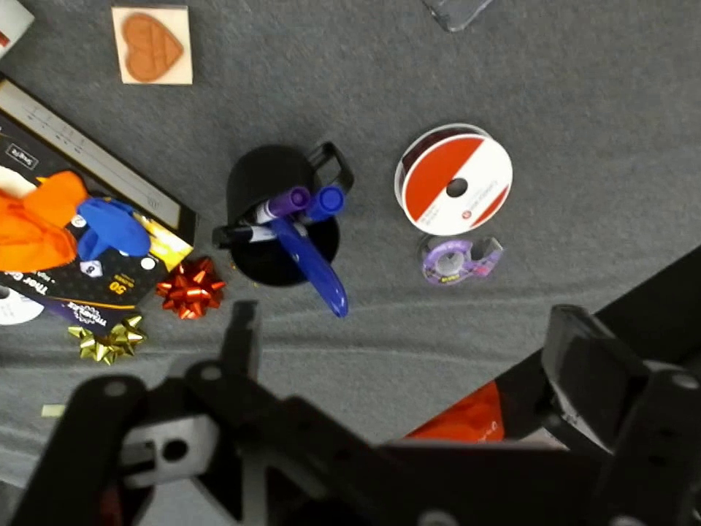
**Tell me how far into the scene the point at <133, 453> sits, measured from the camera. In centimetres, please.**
9.5 cm.

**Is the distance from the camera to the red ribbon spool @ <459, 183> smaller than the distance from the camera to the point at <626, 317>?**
Yep.

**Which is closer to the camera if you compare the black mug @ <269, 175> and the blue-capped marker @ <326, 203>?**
The blue-capped marker.

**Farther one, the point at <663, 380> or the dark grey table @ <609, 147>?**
The dark grey table @ <609, 147>.

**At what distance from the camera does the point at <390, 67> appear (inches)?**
17.2 in.

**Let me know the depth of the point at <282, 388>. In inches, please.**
25.0 in.

